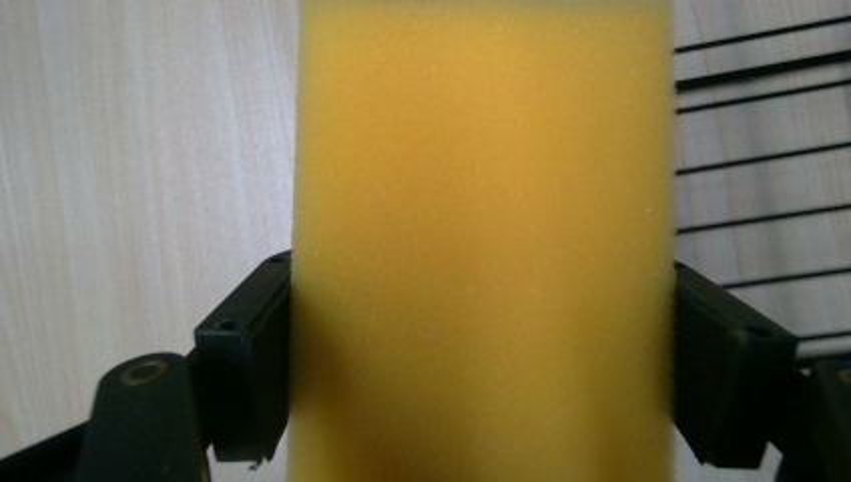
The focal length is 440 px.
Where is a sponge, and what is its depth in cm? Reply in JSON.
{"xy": [482, 242], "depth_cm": 7.1}
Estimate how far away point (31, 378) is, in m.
0.18
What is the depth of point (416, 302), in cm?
7.2
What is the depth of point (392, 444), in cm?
7.3
